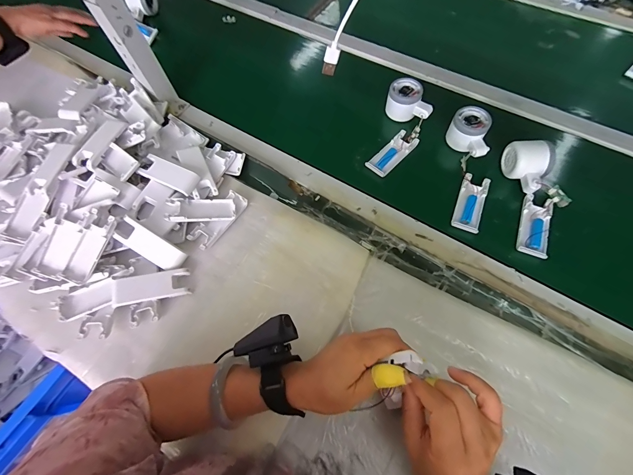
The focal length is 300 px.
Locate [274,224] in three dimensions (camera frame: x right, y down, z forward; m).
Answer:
(-0.066, -0.021, 0.470)

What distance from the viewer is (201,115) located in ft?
1.927

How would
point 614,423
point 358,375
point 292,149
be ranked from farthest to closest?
1. point 292,149
2. point 614,423
3. point 358,375

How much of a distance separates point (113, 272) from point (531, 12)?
105.1 centimetres

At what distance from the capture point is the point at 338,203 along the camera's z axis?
0.496m

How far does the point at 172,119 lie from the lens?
560 millimetres

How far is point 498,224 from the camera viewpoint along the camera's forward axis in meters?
0.469

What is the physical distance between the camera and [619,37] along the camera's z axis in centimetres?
62.4

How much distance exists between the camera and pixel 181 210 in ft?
1.515

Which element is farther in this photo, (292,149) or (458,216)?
(292,149)

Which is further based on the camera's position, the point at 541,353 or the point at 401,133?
the point at 401,133

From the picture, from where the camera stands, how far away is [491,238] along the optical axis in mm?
461

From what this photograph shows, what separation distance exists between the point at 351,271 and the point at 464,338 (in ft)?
0.569

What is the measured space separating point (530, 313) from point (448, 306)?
10.7 centimetres

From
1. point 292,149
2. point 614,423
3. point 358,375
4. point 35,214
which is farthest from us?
point 292,149

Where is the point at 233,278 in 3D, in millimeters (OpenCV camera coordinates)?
(-121, 60, 440)

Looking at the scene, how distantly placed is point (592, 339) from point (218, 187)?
0.574m

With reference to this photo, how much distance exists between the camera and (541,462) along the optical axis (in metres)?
0.341

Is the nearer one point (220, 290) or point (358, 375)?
point (358, 375)

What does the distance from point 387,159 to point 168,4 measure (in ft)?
2.241

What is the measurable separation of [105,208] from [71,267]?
95mm

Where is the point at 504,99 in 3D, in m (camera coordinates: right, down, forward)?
(0.359, -0.263, 0.575)

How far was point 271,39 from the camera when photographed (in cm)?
72.1
